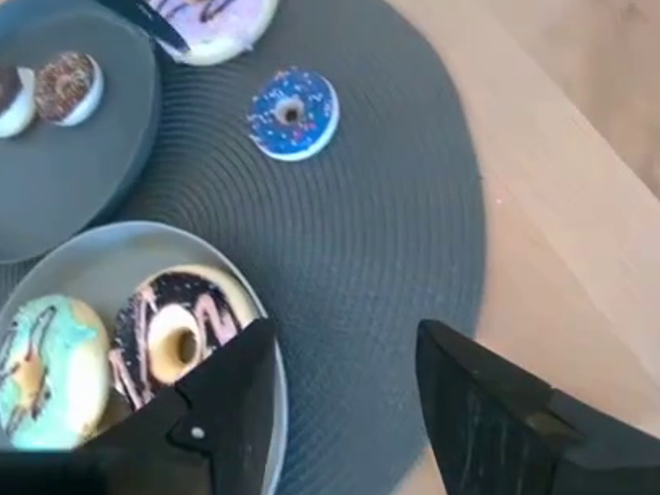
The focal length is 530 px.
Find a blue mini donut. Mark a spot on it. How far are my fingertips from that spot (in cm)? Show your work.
Where the fingertips would meet: at (355, 354), depth ≈ 10.9 cm
Blue mini donut: at (295, 109), depth ≈ 27.8 cm
Ahead = object depth − fingertip depth = 27.8 − 10.9 = 16.9 cm
Right of the fingertips ≈ -1.5 cm
Down from the fingertips ≈ -10.1 cm
Total distance = √(ahead² + right² + down²) = √(16.9² + (-1.5)² + (-10.1)²) = 19.7 cm
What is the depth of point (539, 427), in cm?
6.5
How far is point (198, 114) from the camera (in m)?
0.315
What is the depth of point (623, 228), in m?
0.224
